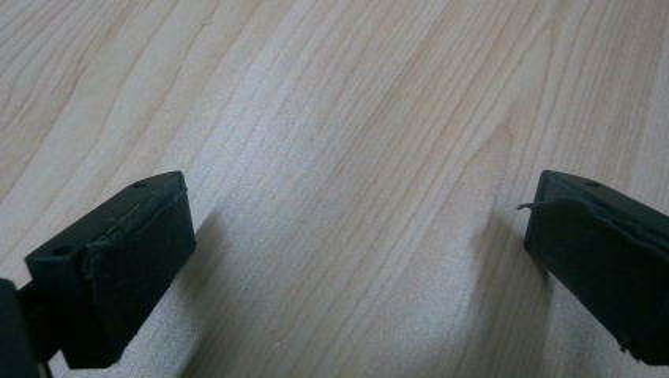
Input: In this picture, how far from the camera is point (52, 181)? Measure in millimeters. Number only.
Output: 103
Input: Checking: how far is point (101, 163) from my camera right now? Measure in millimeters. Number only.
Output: 105
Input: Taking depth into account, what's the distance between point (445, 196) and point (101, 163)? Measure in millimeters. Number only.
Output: 105
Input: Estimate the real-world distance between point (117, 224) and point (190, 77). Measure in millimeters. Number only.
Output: 74
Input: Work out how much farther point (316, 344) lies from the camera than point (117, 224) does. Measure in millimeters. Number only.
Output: 25
